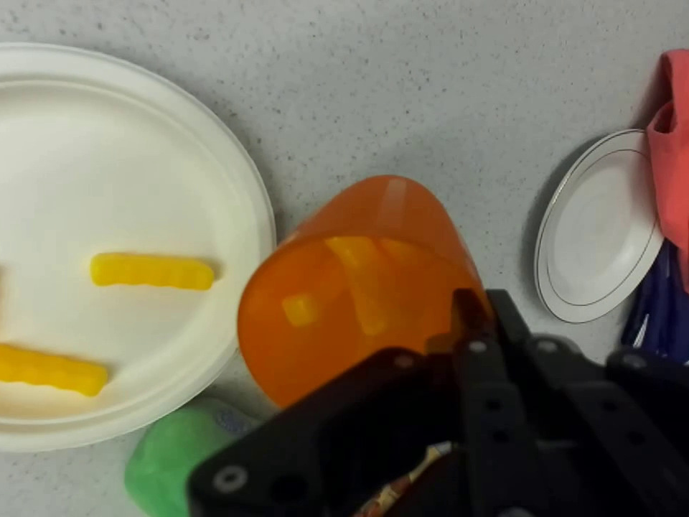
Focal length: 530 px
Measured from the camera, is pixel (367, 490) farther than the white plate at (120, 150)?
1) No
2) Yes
1)

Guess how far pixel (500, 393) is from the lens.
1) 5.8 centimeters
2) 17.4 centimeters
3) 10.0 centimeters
3)

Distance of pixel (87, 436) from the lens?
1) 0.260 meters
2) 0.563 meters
1)

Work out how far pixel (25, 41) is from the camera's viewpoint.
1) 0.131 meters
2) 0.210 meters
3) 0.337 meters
2)

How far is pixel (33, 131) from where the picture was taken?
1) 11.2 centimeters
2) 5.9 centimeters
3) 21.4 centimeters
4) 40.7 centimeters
3)

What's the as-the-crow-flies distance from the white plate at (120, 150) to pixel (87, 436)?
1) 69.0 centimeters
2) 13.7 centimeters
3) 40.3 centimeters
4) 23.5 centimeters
2)

